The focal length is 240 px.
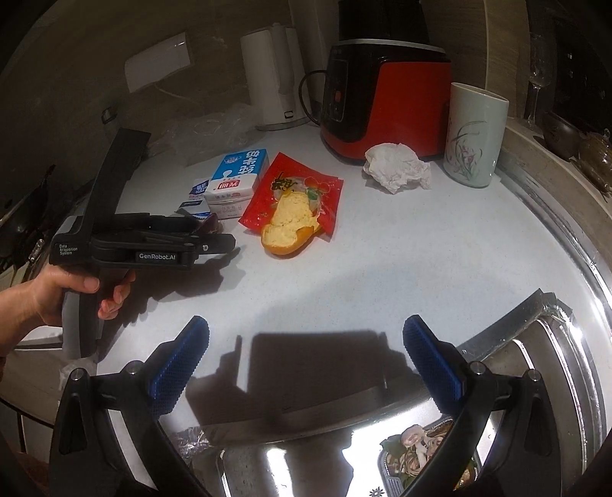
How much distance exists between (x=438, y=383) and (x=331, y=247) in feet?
0.556

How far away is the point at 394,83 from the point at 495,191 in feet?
0.692

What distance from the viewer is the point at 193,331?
9.7 centimetres

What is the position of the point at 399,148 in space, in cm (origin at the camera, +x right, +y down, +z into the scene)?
(12.1, -13.2, 26.4)

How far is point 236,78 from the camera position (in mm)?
496

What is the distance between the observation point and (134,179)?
1.574ft

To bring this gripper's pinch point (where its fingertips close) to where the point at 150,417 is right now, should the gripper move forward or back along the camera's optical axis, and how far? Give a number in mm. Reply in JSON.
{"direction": "back", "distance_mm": 84}

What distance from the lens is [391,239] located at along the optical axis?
0.224 meters

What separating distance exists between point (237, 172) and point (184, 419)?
271 millimetres

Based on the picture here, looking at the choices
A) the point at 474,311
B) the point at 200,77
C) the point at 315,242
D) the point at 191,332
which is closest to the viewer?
the point at 191,332

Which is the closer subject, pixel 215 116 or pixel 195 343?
pixel 195 343

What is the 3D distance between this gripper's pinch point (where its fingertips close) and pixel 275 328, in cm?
6.0

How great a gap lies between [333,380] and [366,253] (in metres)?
0.119

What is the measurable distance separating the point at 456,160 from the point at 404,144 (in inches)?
3.16

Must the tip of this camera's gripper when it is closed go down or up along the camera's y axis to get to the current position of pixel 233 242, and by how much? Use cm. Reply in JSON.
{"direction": "up", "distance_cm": 4.5}

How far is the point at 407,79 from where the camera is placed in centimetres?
22.8

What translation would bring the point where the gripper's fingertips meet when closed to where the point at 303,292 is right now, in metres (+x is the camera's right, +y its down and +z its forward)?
(-0.003, -0.002, 0.069)

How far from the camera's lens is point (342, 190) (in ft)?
0.953

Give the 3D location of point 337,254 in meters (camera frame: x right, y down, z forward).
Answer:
(0.031, 0.002, 0.221)

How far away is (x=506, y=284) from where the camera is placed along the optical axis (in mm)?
165

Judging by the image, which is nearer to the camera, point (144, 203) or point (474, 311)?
point (474, 311)

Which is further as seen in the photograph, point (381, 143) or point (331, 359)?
point (381, 143)

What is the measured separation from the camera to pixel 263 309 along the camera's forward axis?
0.191 metres

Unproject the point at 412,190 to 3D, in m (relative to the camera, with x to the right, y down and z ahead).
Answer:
(0.138, -0.079, 0.276)

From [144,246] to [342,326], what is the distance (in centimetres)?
15.9

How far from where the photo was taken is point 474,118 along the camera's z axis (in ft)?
0.657

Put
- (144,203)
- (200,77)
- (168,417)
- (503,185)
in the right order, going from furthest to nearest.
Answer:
(200,77) → (144,203) → (503,185) → (168,417)
